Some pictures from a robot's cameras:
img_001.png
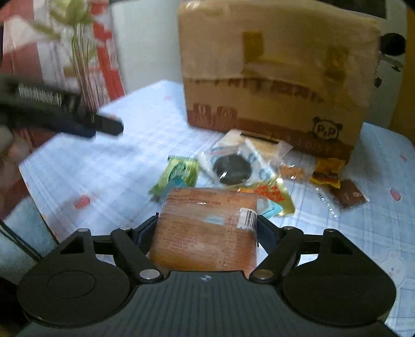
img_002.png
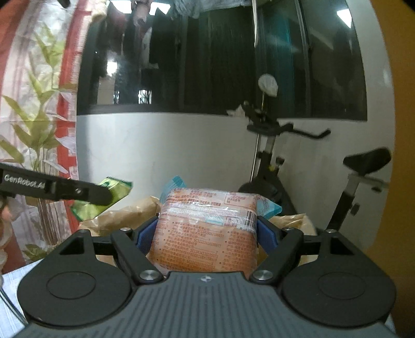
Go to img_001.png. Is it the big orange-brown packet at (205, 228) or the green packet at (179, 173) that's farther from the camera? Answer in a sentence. Given the big orange-brown packet at (205, 228) and the green packet at (179, 173), the farther one from the lens is the green packet.
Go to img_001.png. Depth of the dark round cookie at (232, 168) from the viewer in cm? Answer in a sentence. In camera coordinates, the dark round cookie at (232, 168) has a depth of 23.1 centimetres.
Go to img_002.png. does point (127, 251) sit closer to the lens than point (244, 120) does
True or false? true
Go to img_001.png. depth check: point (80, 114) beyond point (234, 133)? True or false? false
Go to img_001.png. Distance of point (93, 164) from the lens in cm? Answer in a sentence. From where the picture was taken, point (93, 164) is about 28.9 centimetres away.
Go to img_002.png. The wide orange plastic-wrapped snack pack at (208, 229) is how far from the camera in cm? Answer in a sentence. The range from the camera to the wide orange plastic-wrapped snack pack at (208, 229) is 11.6 centimetres.
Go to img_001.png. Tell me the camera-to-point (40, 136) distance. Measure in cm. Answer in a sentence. Relative to the camera, point (40, 136) sits at a depth of 46.1 centimetres.
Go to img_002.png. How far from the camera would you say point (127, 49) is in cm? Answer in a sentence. The range from the camera to point (127, 49) is 113.2 centimetres.
